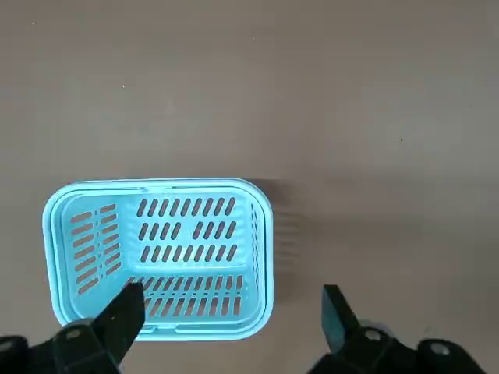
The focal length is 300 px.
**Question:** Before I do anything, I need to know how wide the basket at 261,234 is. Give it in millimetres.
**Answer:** 326 millimetres

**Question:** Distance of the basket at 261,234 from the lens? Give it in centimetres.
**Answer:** 42.8 centimetres

